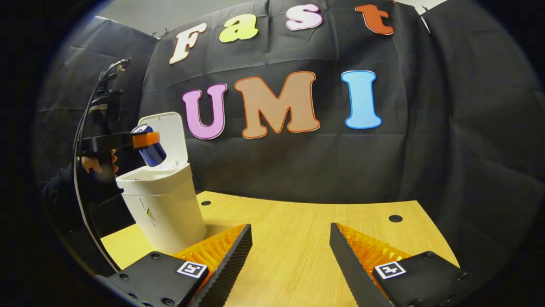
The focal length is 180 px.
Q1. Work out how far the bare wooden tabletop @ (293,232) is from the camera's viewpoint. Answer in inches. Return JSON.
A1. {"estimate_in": 18.6}

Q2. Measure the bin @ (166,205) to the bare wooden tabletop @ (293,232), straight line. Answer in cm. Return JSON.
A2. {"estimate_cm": 35.9}

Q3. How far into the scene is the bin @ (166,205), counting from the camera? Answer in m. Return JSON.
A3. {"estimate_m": 0.346}

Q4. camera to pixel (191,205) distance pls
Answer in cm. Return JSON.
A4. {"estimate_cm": 44.2}

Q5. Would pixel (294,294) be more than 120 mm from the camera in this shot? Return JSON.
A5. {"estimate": true}

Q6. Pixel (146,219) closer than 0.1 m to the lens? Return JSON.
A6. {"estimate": false}

